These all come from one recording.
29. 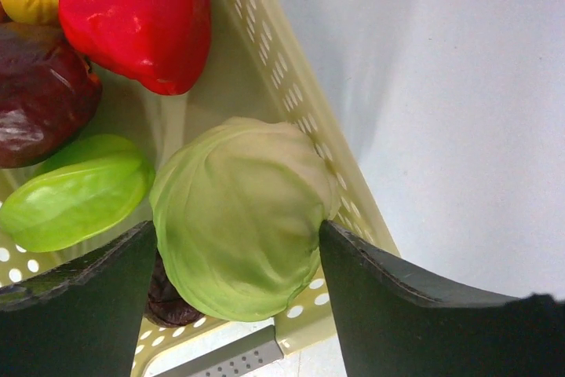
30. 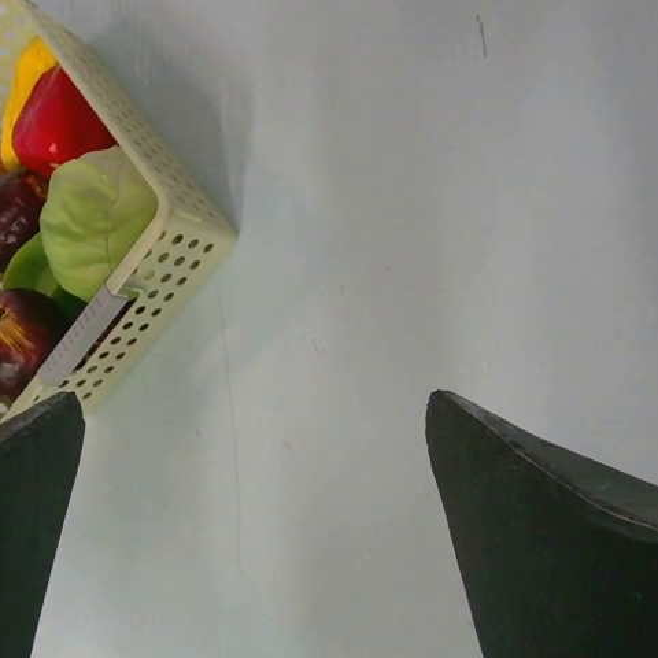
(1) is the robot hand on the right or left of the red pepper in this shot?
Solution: right
